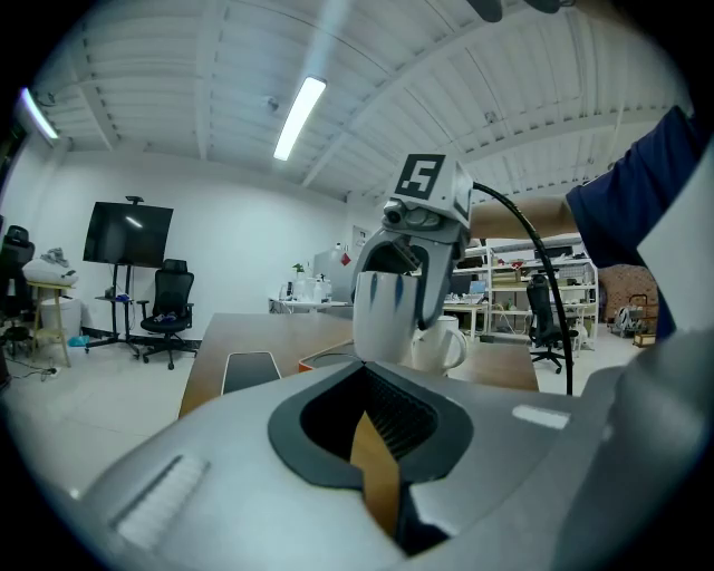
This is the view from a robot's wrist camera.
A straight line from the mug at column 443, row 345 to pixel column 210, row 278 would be 2.8 m long.
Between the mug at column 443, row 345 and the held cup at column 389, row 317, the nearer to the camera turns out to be the held cup.
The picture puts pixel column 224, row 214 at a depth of 2.1 m.
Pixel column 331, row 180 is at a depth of 3.0 m.
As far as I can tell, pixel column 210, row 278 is 1.9 m from the camera.
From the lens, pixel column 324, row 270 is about 2.5 m away.
